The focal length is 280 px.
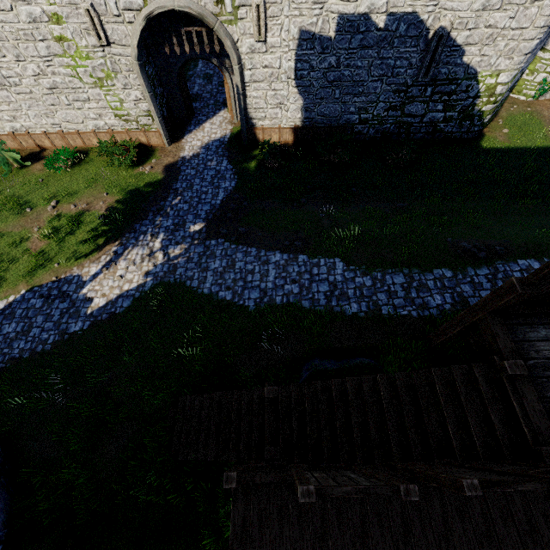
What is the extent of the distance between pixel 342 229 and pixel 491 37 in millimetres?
11713

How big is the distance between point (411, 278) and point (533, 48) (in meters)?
14.1

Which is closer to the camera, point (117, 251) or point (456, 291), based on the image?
point (456, 291)

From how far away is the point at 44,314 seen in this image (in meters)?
11.7

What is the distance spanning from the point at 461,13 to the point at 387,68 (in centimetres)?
333

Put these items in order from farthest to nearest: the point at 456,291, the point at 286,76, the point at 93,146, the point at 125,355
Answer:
1. the point at 93,146
2. the point at 286,76
3. the point at 125,355
4. the point at 456,291

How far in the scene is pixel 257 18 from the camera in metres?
12.2

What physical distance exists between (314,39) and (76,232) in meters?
15.0

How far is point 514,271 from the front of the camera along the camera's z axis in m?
9.66

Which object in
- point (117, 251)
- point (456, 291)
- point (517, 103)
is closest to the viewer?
point (456, 291)

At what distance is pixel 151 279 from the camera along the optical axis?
12477 millimetres

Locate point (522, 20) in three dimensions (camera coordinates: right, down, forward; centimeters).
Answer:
(1129, -1160, 1252)

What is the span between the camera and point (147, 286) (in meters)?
12.3

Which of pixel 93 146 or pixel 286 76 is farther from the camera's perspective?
pixel 93 146

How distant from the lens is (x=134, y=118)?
1606 centimetres

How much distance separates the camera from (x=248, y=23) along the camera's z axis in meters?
12.5

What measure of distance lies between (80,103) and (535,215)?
24.5 meters

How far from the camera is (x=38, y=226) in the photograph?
1311 centimetres

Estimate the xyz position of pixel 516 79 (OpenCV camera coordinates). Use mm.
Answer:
(13368, -10842, 15250)

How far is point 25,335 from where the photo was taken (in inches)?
442

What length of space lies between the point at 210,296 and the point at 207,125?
42.7ft

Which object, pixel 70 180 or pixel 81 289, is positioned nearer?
pixel 81 289

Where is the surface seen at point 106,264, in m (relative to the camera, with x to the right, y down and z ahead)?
(-7.91, -0.51, 12.95)
